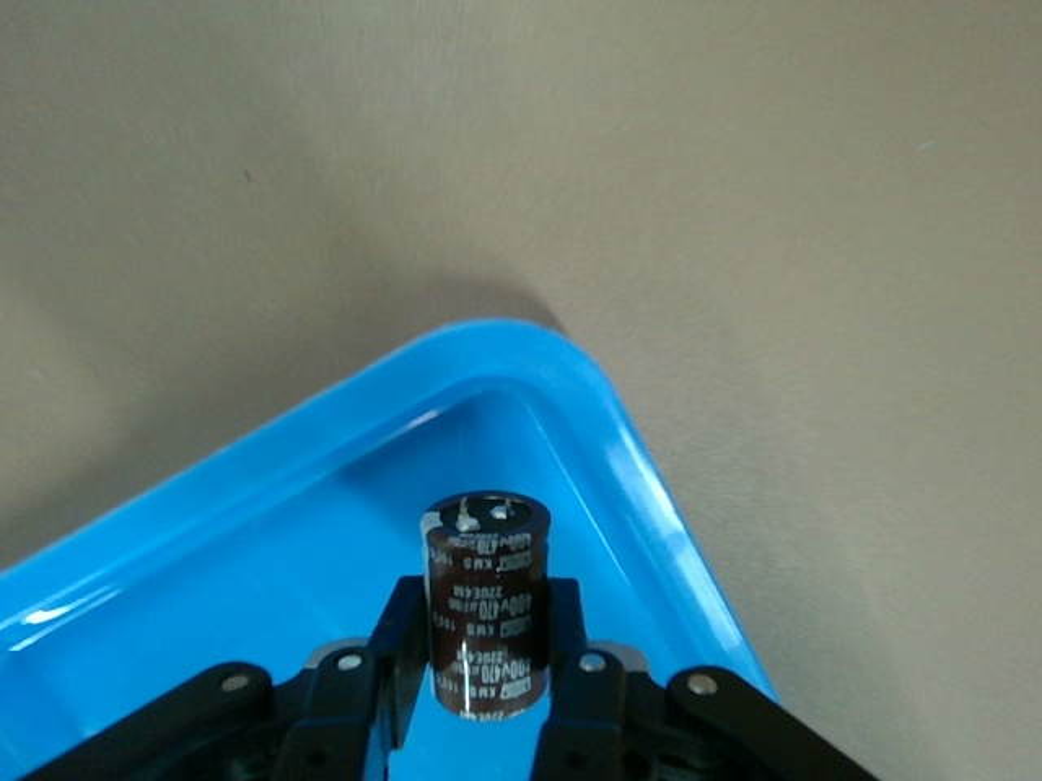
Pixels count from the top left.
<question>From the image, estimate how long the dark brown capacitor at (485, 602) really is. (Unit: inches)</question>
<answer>2.1 in</answer>
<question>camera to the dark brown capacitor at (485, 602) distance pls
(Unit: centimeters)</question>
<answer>13.9 cm</answer>
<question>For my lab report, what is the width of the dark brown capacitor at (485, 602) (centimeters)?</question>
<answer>2.8 cm</answer>
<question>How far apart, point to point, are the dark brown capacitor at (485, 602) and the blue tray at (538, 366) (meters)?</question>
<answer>0.059 m</answer>
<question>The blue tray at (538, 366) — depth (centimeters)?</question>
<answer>16.1 cm</answer>
